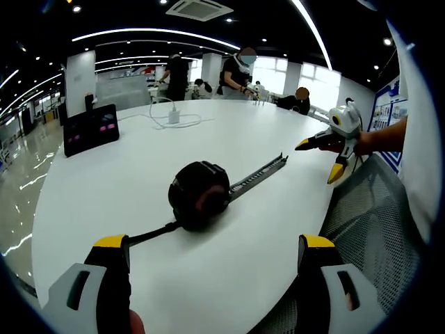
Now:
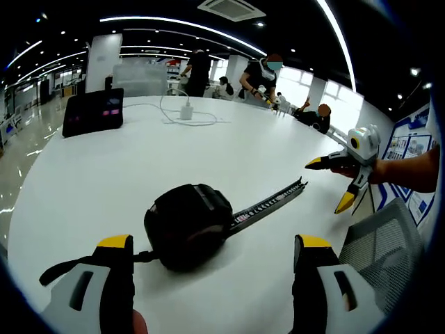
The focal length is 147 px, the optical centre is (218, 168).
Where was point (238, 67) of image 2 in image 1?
[212, 64]
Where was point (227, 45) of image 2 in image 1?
[199, 45]
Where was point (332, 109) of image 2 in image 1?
[310, 90]
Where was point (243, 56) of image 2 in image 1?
[216, 53]
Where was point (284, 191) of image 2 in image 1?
[268, 165]
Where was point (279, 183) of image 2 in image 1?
[264, 161]
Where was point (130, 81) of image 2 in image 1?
[110, 96]
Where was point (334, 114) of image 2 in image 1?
[313, 94]
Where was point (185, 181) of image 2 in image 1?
hidden
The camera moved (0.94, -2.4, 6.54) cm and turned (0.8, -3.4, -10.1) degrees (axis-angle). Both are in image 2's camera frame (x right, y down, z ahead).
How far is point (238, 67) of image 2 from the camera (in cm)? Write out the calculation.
Same point in image 1: (212, 64)
Lens distortion: too large to triangulate
Depth by eye: about 487.3 cm
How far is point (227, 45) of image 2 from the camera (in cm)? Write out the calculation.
Same point in image 1: (199, 45)
Lens distortion: too large to triangulate
Depth by eye: about 383.4 cm
